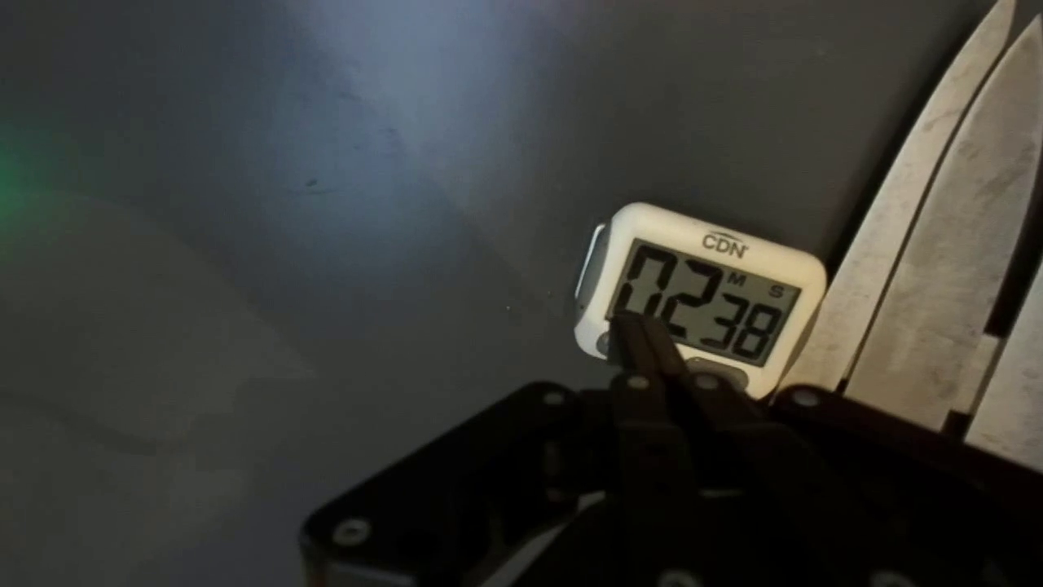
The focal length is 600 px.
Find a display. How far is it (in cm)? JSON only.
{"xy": [722, 306], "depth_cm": 21.9}
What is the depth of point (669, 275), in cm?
21.7
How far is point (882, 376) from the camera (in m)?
0.237
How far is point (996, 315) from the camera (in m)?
0.226
